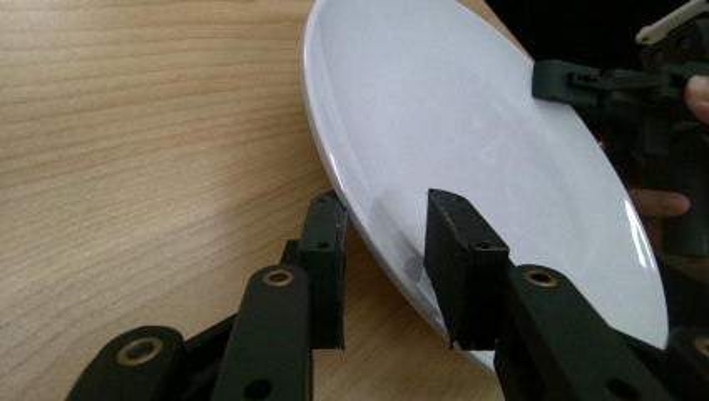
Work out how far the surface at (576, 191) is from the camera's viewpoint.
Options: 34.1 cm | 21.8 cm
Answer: 21.8 cm
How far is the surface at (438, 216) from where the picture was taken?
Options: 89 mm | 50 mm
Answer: 89 mm
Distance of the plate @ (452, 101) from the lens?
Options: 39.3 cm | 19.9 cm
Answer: 19.9 cm
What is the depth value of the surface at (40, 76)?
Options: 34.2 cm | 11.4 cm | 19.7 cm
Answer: 11.4 cm
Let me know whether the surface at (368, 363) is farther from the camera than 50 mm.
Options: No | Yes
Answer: Yes
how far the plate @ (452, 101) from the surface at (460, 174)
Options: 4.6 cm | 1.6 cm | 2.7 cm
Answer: 4.6 cm
